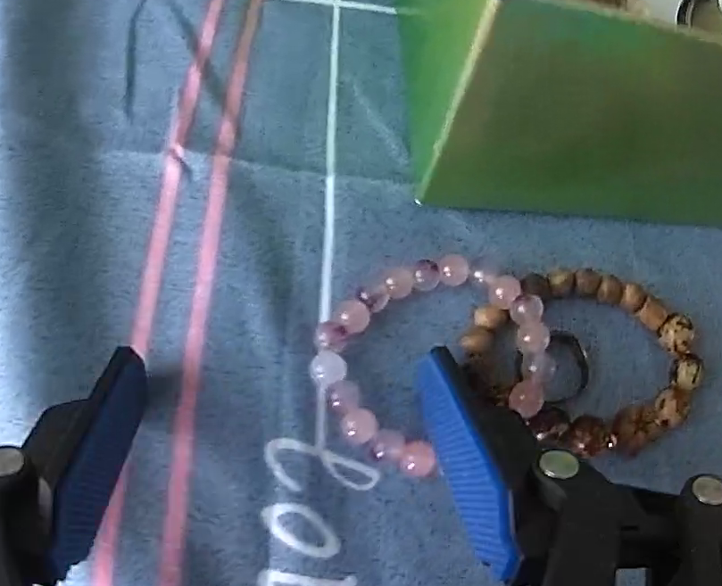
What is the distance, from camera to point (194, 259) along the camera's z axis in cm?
13.7

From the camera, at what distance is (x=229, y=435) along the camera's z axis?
121 millimetres

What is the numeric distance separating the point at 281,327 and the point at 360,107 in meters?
0.077

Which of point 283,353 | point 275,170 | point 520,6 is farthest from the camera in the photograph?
point 275,170

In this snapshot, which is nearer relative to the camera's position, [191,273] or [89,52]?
[191,273]

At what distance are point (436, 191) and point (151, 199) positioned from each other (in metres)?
0.078

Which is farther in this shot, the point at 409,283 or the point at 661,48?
the point at 409,283

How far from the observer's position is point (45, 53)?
156 millimetres

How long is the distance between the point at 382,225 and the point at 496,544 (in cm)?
9.5

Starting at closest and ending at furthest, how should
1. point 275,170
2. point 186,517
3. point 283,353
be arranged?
1. point 186,517
2. point 283,353
3. point 275,170

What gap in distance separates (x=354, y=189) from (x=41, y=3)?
148mm

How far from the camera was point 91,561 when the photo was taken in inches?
3.99

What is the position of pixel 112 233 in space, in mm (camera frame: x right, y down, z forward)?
(-66, -15, 136)

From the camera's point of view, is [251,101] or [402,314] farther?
[251,101]

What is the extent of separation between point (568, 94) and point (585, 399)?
0.252 ft

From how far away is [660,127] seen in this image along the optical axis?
11.9 cm

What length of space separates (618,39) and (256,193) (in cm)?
10.1

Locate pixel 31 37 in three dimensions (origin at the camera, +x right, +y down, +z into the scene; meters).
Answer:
(-0.119, -0.091, 0.157)

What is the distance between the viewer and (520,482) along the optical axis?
8.1cm

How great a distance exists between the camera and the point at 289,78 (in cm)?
16.7

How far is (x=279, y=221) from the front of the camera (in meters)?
0.145

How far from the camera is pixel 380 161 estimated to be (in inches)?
6.21

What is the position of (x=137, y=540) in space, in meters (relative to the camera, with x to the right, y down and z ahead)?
(-0.046, 0.057, 0.106)
